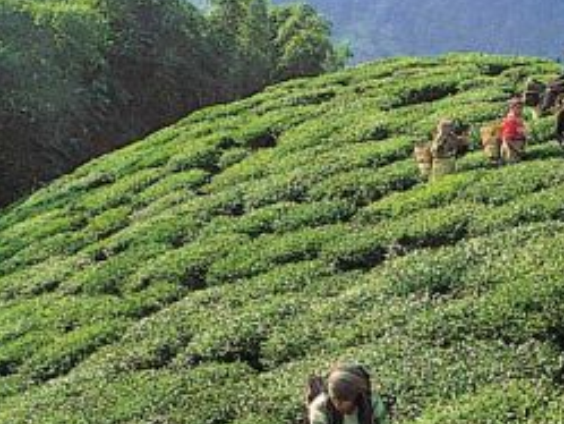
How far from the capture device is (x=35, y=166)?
38.2 metres

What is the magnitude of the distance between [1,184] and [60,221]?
612 inches

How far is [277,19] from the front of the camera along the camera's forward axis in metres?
61.5

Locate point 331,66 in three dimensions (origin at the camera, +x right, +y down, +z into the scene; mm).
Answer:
(3493, -10273, 62483)

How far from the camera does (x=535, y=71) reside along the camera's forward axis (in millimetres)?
26523

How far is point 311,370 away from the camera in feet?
34.7

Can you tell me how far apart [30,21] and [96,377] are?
96.5 feet

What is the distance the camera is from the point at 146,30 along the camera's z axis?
47.3m

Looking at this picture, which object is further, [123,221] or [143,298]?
[123,221]

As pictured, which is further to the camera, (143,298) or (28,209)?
(28,209)

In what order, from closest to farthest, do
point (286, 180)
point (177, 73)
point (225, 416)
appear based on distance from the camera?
point (225, 416), point (286, 180), point (177, 73)

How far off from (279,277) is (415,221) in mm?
2430

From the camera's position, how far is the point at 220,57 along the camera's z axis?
54.3 metres

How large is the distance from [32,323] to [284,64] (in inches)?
1699

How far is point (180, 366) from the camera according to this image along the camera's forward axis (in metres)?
12.3

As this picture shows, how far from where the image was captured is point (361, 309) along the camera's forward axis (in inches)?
473

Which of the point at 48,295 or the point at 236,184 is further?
the point at 236,184

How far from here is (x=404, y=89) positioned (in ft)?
83.5

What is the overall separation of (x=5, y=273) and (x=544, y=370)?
14518mm

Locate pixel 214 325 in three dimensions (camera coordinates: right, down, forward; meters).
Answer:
(-1.00, 1.65, 13.01)

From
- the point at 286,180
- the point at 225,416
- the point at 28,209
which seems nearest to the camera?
the point at 225,416

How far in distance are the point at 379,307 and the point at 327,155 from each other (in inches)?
353

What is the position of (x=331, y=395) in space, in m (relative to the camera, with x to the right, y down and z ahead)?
(0.43, 1.59, 7.81)
